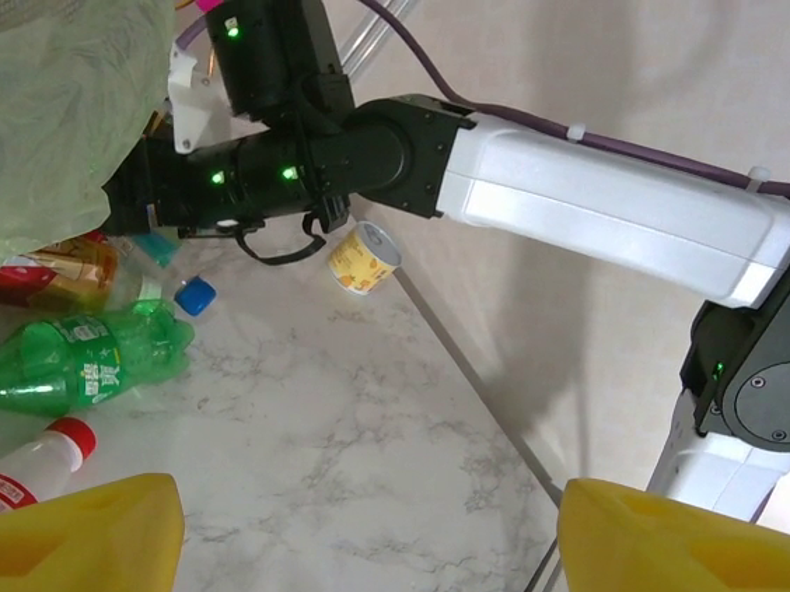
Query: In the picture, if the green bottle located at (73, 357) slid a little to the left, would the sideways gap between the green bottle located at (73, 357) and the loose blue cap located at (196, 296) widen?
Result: yes
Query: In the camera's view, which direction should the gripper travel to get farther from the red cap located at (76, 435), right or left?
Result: right
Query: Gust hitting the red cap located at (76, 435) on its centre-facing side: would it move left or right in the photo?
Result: left
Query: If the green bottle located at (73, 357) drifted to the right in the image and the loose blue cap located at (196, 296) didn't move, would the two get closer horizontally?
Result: yes
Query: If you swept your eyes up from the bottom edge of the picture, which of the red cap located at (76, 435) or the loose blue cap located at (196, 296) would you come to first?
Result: the red cap
